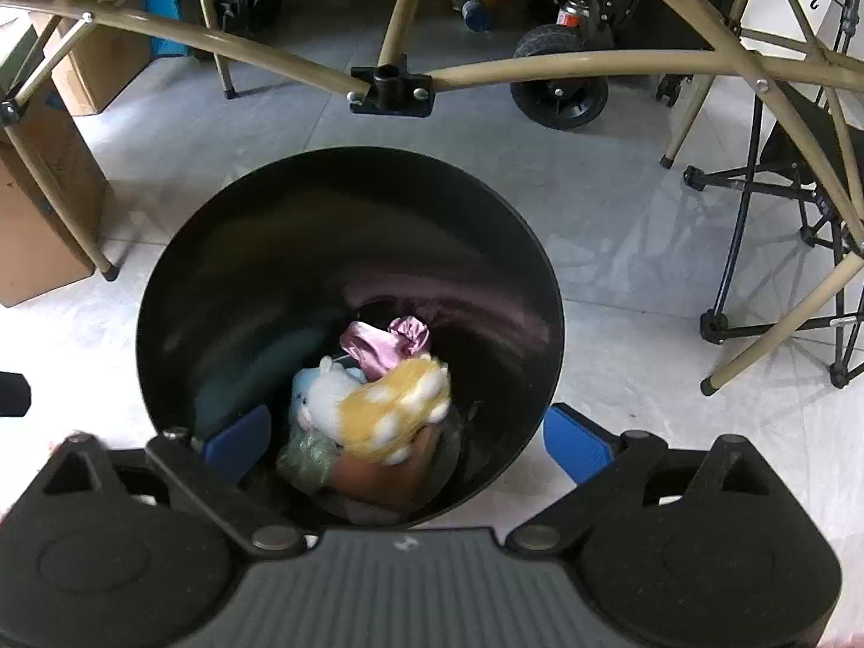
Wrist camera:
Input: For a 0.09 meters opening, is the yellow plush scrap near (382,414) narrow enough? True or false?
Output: True
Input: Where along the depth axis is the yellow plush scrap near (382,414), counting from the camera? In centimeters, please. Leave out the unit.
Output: 33.0
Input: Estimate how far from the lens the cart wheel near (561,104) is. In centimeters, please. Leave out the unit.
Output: 66.9
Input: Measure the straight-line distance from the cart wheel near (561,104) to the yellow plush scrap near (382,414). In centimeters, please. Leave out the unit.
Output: 60.8
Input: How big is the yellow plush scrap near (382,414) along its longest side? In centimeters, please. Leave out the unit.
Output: 10.0
